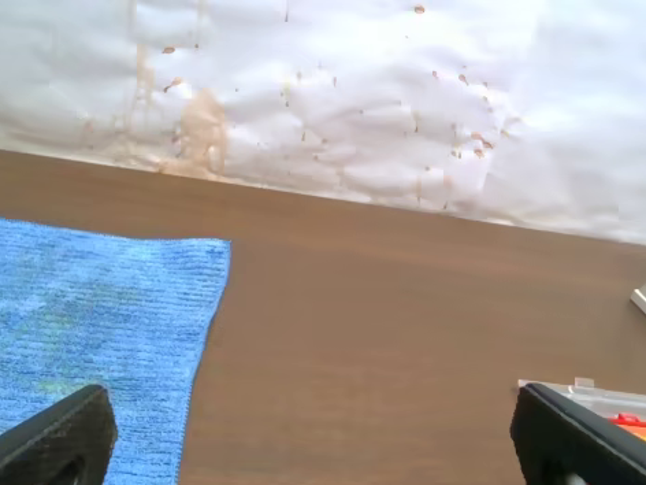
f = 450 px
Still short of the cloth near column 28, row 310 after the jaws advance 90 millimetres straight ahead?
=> yes
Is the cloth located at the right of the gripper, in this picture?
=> no
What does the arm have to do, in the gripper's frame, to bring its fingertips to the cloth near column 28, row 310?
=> left by 227 millimetres, down by 123 millimetres, forward by 200 millimetres
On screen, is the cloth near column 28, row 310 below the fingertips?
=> no
